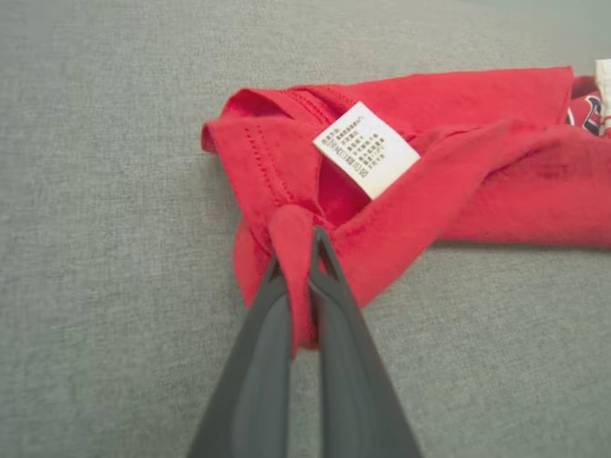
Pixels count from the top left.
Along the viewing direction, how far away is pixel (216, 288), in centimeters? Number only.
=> 12.1
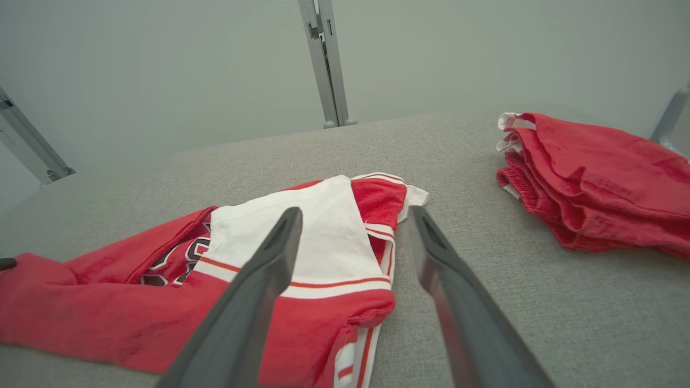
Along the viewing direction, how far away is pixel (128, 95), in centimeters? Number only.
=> 77.8
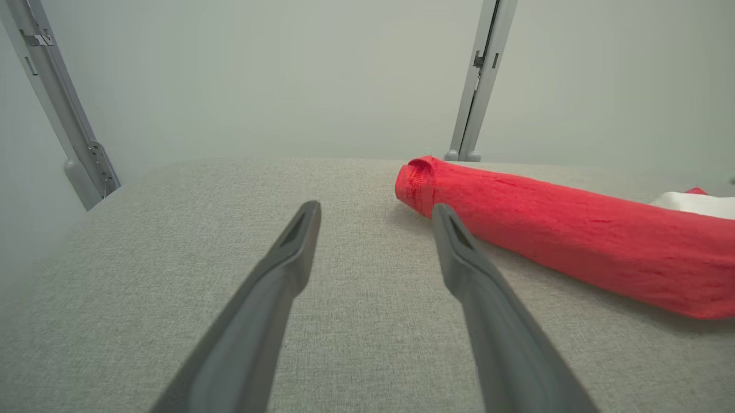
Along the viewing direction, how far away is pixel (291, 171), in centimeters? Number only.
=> 38.7
